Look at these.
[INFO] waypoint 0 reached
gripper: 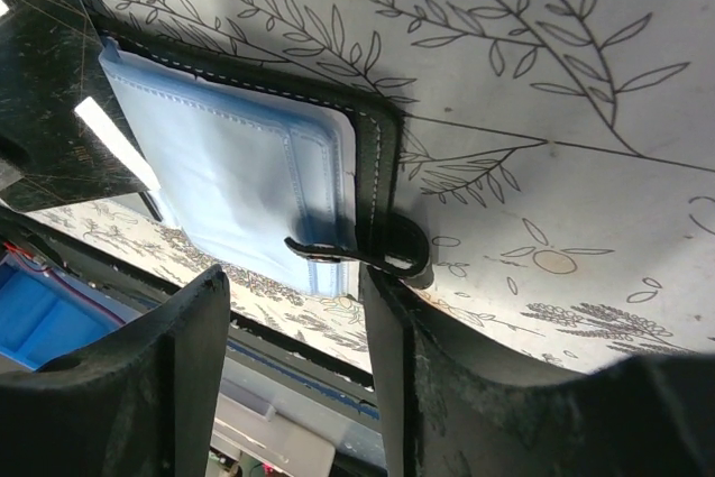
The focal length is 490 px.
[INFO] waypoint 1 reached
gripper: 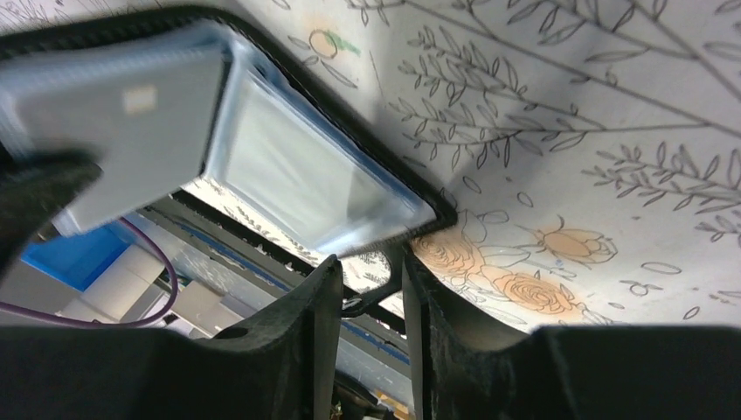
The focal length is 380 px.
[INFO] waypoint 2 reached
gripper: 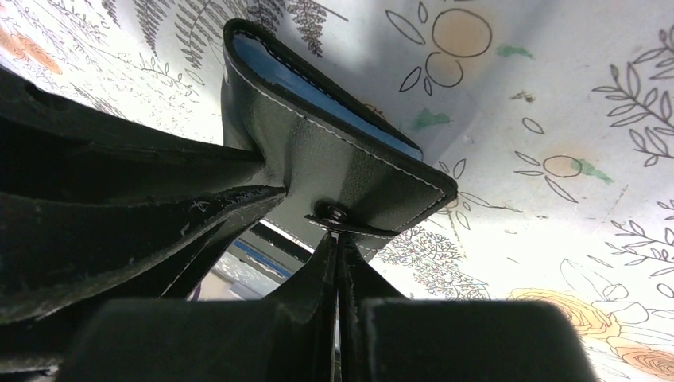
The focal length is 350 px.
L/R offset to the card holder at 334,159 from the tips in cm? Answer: 0.1 centimeters to the left
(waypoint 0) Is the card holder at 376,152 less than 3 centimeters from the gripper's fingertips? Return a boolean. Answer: False
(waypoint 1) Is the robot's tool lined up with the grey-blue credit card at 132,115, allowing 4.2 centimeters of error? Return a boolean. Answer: False
